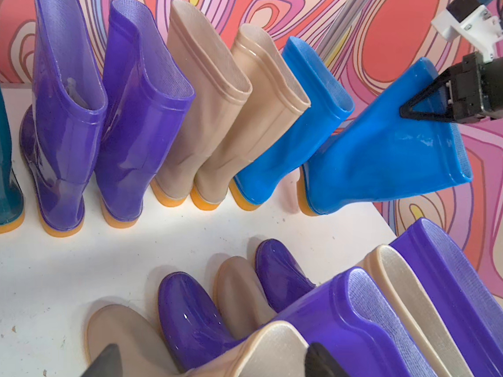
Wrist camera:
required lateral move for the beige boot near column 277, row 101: right
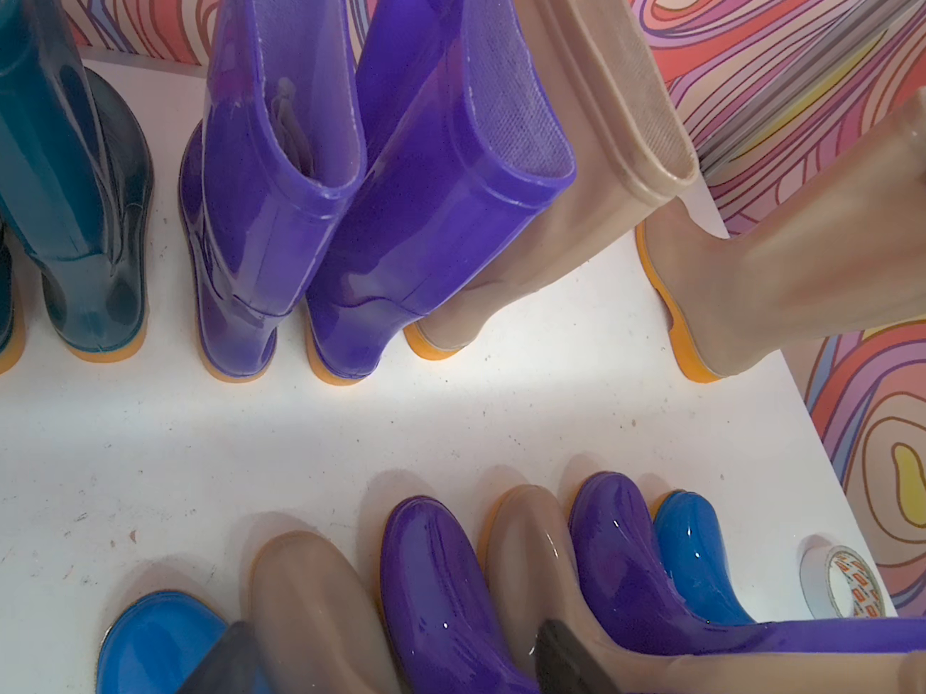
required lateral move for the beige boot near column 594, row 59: right
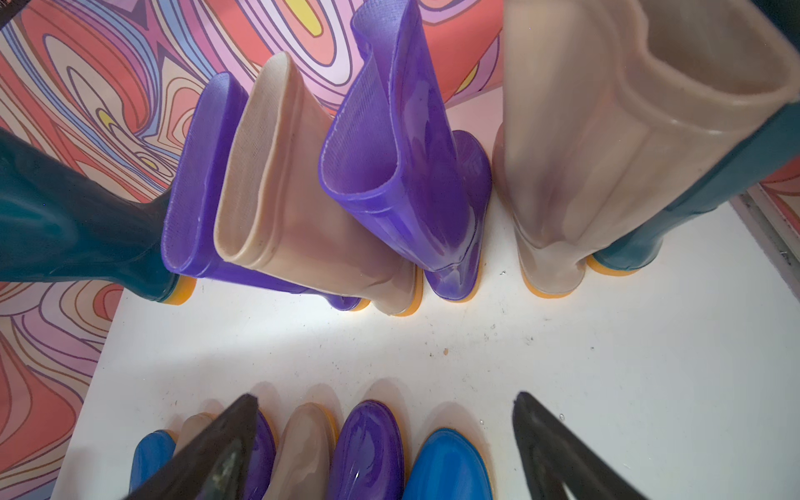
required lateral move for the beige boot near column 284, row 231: left
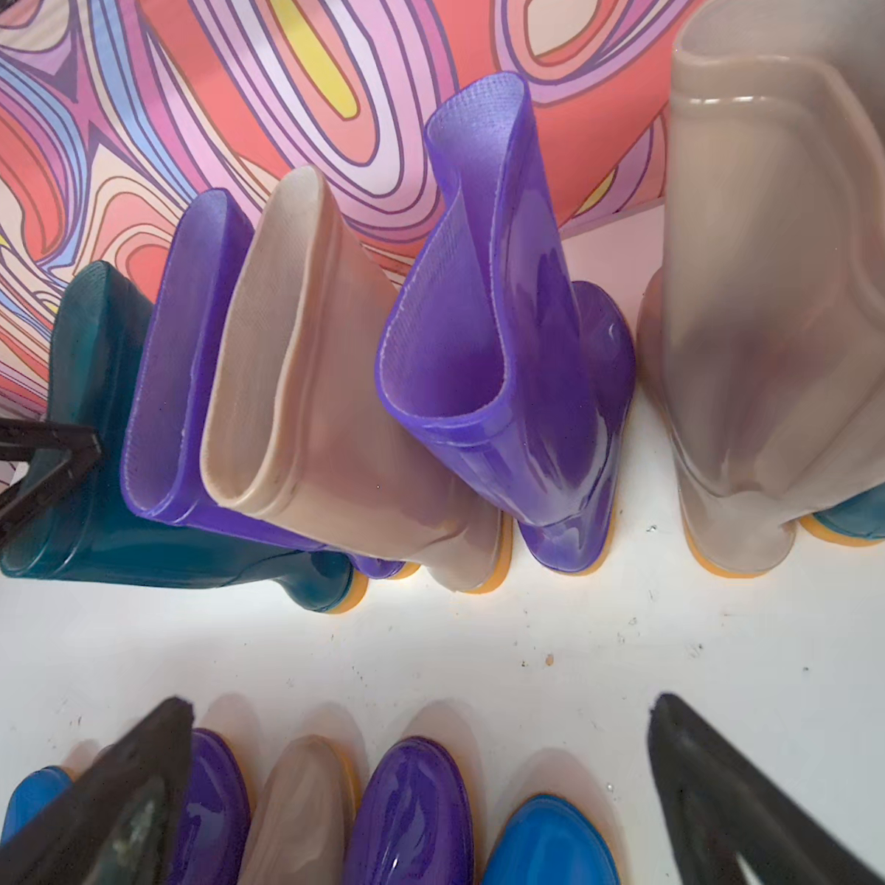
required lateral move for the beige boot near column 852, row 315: right
